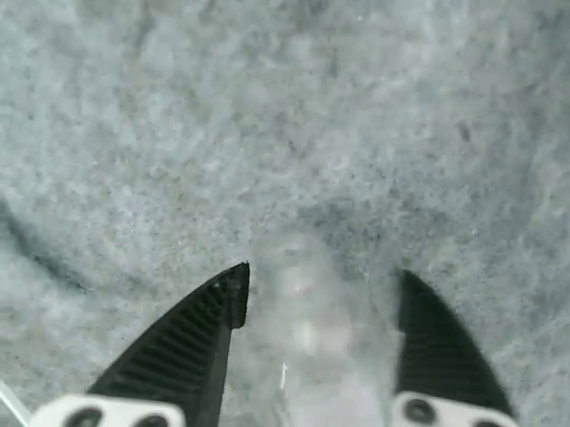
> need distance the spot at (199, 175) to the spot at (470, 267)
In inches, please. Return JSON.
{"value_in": 3.9}
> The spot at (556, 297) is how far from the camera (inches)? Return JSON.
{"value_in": 5.8}
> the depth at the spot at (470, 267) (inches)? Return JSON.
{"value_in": 5.7}
